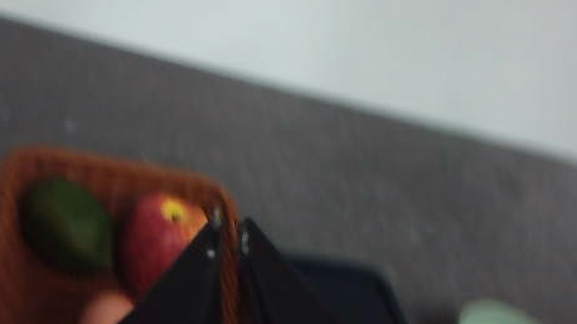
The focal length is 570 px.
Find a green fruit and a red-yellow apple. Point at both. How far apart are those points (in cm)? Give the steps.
Green fruit: pixel (66, 226), depth ≈ 41.5 cm
Red-yellow apple: pixel (161, 226), depth ≈ 42.1 cm
Gap in the image plane ≈ 6.8 cm
Depth gap = 42.1 − 41.5 = 0.6 cm
Straight-line distance = √(gap in the image plane² + depth gap²) = √(6.8² + 0.6²) = 6.8 cm
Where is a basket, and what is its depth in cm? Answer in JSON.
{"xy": [22, 308], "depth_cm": 40.1}
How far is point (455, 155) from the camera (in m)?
0.913
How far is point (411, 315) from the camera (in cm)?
56.7
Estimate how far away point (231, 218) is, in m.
0.484
